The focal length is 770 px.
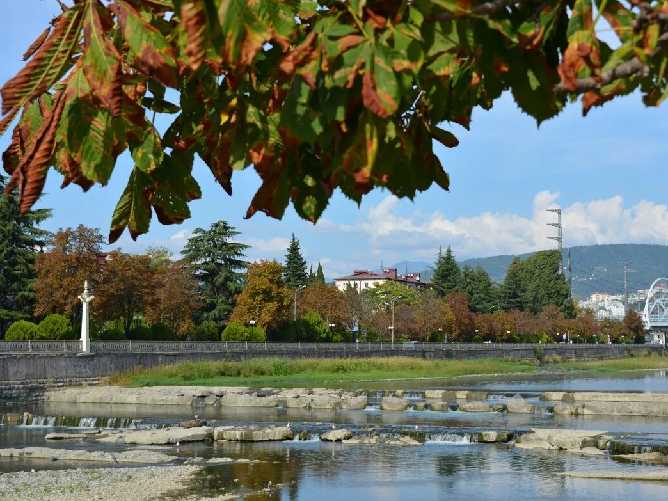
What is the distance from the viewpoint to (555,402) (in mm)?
36888

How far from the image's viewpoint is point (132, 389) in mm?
40785

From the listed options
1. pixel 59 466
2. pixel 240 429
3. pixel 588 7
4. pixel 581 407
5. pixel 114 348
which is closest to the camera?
pixel 588 7

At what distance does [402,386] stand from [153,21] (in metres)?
49.4

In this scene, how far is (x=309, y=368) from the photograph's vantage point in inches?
2320

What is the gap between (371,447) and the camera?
24962 mm

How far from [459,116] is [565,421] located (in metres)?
30.5

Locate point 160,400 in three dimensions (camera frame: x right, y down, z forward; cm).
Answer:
(-866, 749, 3881)

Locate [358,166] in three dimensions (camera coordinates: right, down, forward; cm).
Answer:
(6, -20, 184)

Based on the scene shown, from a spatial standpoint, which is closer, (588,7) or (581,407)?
(588,7)

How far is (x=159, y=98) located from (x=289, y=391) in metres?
38.9

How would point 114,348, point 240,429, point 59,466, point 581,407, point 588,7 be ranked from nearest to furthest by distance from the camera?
point 588,7
point 59,466
point 240,429
point 581,407
point 114,348

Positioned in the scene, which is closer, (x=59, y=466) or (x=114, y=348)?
(x=59, y=466)

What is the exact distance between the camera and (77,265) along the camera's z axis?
53.1m

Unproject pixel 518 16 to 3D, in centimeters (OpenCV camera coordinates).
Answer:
(46, -59, 192)

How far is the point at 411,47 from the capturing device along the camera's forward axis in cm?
177

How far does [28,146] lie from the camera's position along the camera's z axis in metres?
2.30

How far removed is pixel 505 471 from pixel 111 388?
2679cm

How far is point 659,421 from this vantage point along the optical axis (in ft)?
99.6

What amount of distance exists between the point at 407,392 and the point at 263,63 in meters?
41.4

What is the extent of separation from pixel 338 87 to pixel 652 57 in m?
0.78

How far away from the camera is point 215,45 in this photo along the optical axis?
1.85 m

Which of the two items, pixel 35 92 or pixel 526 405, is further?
pixel 526 405
